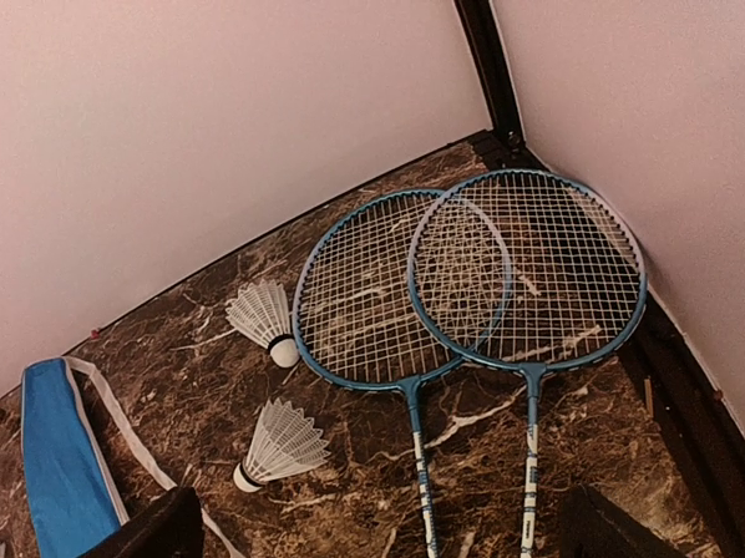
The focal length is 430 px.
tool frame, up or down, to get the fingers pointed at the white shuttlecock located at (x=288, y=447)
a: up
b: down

b: down

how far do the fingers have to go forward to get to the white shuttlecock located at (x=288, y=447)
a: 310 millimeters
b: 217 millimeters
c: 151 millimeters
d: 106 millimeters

c: 151 millimeters

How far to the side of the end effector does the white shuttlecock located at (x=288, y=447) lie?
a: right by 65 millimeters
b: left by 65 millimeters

b: left by 65 millimeters

